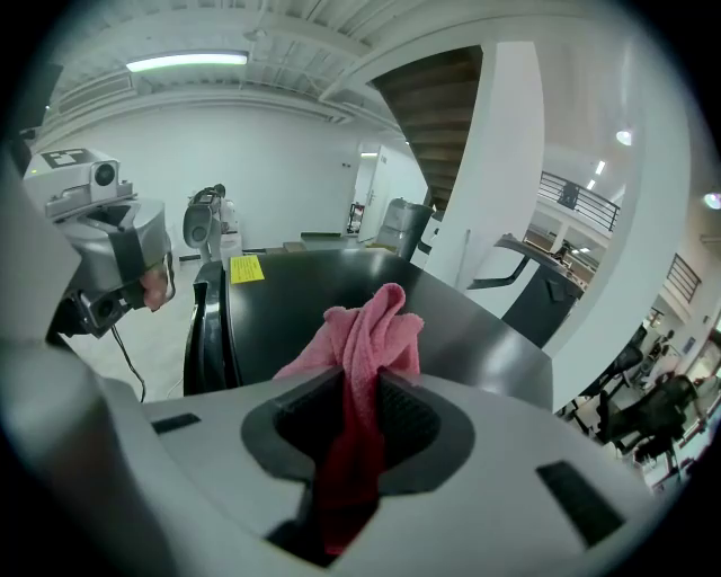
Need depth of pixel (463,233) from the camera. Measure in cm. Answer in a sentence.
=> The z-distance from the camera to pixel (463,233) is 105.8 centimeters.
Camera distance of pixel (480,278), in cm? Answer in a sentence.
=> Pixel (480,278) is at a depth of 112.4 centimeters.
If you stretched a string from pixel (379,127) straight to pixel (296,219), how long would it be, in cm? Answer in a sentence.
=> Pixel (379,127) and pixel (296,219) sit about 246.3 centimeters from each other.
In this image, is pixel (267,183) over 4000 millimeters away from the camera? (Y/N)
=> N
